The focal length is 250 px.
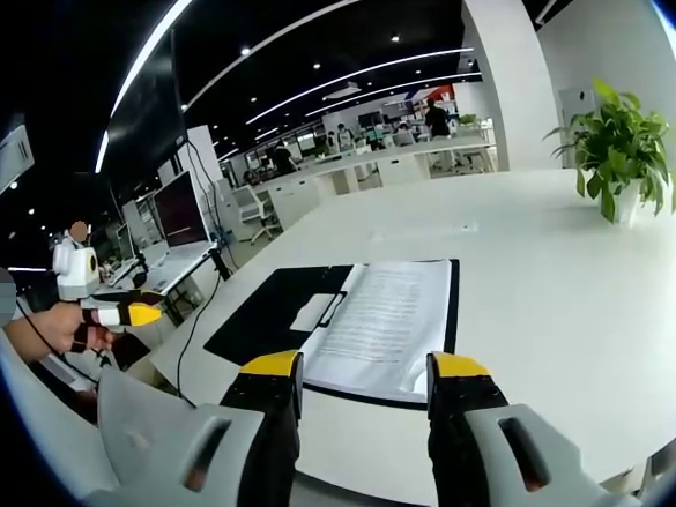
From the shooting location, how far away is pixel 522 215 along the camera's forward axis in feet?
1.689

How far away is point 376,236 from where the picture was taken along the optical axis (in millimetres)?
686

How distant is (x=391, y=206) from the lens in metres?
0.879

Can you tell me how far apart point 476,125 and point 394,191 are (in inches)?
163.12

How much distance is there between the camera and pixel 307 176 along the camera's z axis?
2.827 metres

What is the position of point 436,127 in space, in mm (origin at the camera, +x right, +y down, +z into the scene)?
(1791, -2363, 3851)

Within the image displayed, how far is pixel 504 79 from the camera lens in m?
1.602

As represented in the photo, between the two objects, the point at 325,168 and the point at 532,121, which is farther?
the point at 325,168

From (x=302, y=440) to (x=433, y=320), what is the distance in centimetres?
24.8

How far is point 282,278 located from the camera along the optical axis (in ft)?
2.084

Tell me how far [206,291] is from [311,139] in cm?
467.4

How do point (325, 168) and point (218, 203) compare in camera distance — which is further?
point (218, 203)

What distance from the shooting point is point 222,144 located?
5025mm

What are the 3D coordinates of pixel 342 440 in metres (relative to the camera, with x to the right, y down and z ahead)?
(0.000, 0.214, 0.219)

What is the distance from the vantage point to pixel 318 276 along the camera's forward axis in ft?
1.919

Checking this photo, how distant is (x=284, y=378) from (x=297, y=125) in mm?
6252

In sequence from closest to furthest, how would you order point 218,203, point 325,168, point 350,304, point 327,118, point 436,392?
point 436,392 → point 350,304 → point 325,168 → point 218,203 → point 327,118

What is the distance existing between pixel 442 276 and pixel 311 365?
0.276m

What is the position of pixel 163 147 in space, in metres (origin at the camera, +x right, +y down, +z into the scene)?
(-0.434, -0.254, 0.442)

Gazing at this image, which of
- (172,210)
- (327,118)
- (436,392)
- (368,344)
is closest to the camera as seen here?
(436,392)

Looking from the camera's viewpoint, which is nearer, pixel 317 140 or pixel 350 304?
pixel 350 304

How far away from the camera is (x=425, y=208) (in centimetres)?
76.1

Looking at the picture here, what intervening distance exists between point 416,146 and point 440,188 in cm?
226.2
